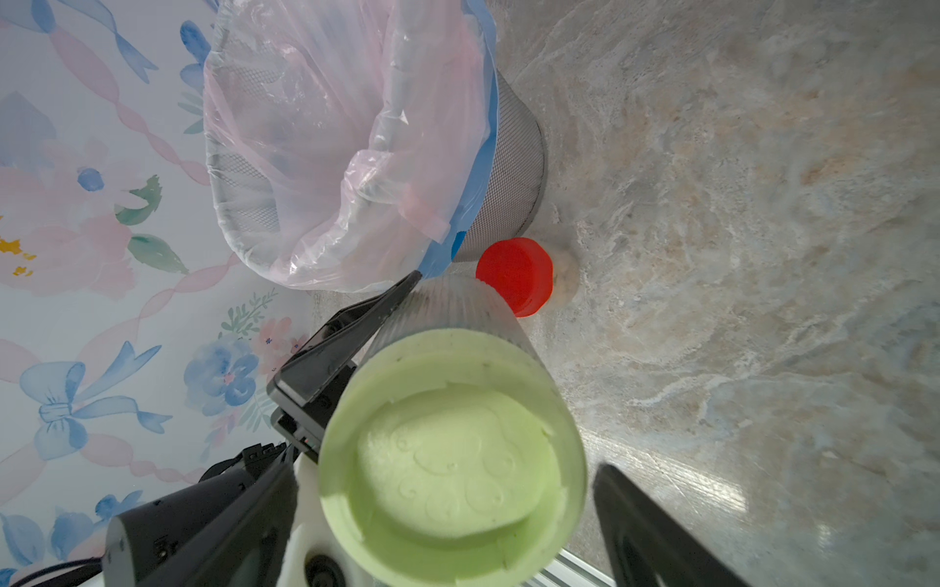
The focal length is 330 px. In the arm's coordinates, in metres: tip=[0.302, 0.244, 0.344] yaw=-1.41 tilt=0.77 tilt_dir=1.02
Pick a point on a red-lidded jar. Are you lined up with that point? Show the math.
Red-lidded jar: pixel (514, 275)
Spot straight below the gripper: (451, 481)
Error right in the picture ≈ -0.076 m (measured in the arm's xy plane; from this camera angle, the point appears right of the landing spot)
Error up in the picture ≈ 0.068 m
Picture right, in the arm's axes = (cos(yaw), sin(yaw)) = (cos(-1.41), sin(-1.41)) = (0.160, -0.987)
Picture up, in the arm's axes = (-sin(yaw), cos(yaw)) = (0.987, 0.160)
Move = error right · picture right + error up · picture up = -0.076 · (0.160, -0.987) + 0.068 · (0.987, 0.160) = (0.055, 0.086) m
Goal = tip + move = (0.302, 0.244) + (0.055, 0.086) = (0.357, 0.330) m
Length of the move = √(0.055² + 0.086²) = 0.102 m
Lined up (within 0.02 m)? 0.102 ≥ 0.02, so no
